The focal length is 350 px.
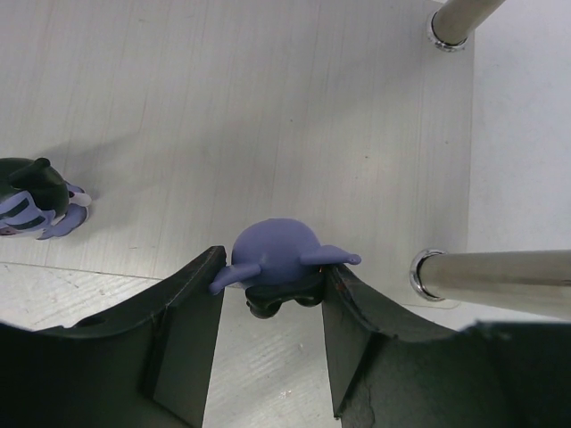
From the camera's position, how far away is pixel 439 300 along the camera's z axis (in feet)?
0.663

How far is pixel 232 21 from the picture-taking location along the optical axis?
208 mm

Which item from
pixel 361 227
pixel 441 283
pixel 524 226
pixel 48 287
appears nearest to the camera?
pixel 441 283

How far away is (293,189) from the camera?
20.1 cm

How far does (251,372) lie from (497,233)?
224mm

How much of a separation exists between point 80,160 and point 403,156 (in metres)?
0.184

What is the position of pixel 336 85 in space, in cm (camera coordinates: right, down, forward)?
(3.2, -8.1, 21.3)

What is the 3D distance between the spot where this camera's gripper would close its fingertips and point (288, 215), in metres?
0.053

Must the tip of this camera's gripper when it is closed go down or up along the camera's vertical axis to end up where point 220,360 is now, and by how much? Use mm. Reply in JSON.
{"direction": "down", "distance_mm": 83}

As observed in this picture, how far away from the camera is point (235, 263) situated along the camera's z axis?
0.441ft

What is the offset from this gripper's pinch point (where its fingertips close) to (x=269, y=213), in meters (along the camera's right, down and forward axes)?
(-0.003, -0.020, 0.048)

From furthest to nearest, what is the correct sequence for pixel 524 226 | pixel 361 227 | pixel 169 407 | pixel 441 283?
1. pixel 524 226
2. pixel 361 227
3. pixel 441 283
4. pixel 169 407

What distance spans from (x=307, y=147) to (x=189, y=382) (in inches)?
5.68

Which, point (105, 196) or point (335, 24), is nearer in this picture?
point (105, 196)

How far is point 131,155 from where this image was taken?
191mm

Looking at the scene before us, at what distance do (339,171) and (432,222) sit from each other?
0.210ft

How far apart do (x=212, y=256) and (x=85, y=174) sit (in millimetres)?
103

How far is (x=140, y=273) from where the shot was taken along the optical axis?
0.184m

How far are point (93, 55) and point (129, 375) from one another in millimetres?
196

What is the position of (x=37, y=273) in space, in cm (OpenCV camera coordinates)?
(-16.8, 3.8, 23.7)

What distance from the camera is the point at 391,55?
0.722 feet

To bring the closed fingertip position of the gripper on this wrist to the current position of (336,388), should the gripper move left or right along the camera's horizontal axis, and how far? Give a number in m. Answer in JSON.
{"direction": "right", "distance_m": 0.020}

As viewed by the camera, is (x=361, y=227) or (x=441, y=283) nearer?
(x=441, y=283)

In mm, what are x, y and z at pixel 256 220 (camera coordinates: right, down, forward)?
(-15, 2, 196)

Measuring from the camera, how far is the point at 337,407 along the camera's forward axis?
0.097m

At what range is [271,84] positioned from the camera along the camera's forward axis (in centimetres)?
20.7
